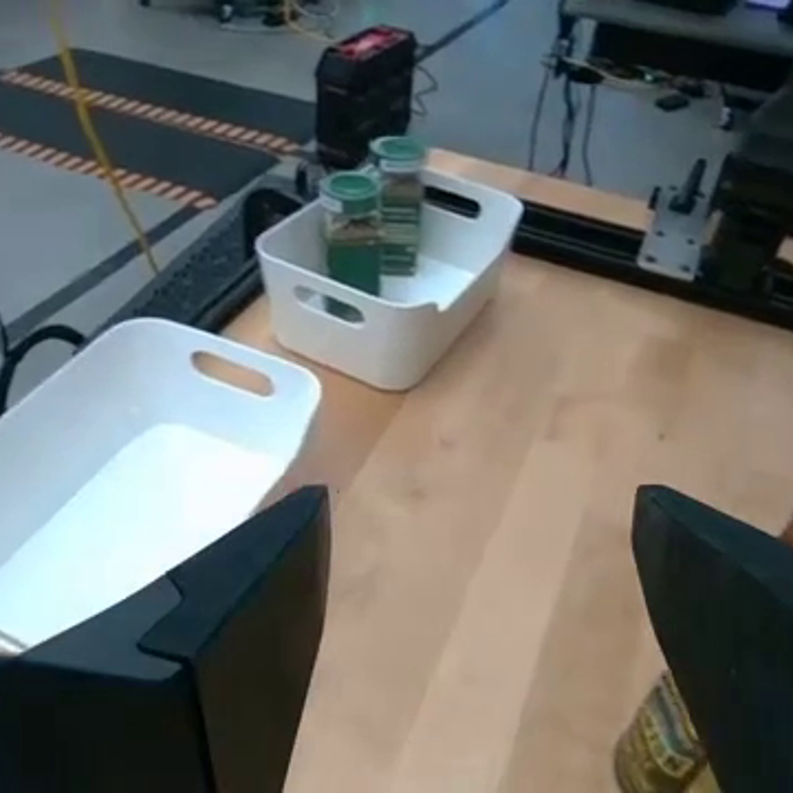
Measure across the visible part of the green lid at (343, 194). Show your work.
Actual size ≈ 4.2 cm
Edge pixels: (320, 194), (379, 194)
Size in pixels = 379 - 320 = 59 px
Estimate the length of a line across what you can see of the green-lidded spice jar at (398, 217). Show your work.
Actual size ≈ 11.1 cm
Edge pixels: (398, 137), (398, 274)
Size in pixels = 274 - 137 = 137 px
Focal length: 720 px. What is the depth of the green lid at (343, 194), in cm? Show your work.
Distance = focal length × actual size / size in pixels = 720 × 4.2 / 59 = 51.3 cm
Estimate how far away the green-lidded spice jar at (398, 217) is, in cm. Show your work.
Distance = focal length × actual size / size in pixels = 720 × 11.1 / 137 = 58.3 cm
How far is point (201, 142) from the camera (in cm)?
277.3
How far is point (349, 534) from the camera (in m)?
0.42
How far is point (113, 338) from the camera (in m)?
0.42
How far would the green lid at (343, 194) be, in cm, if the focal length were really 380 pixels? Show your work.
Distance = focal length × actual size / size in pixels = 380 × 4.2 / 59 = 27.1 cm
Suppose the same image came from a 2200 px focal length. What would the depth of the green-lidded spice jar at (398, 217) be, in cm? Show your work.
Distance = focal length × actual size / size in pixels = 2200 × 11.1 / 137 = 178.2 cm
